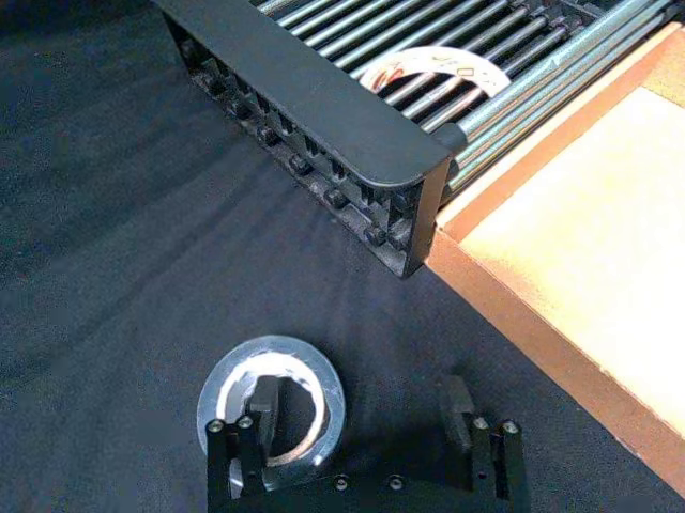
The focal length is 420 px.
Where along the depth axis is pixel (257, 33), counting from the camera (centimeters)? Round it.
~18 cm
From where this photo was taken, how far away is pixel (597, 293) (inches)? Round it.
~8 in
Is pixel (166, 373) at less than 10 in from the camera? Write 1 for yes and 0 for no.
1
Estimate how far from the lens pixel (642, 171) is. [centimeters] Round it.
~24 cm
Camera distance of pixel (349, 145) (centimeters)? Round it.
~15 cm
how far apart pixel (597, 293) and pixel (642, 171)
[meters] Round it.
~0.09 m
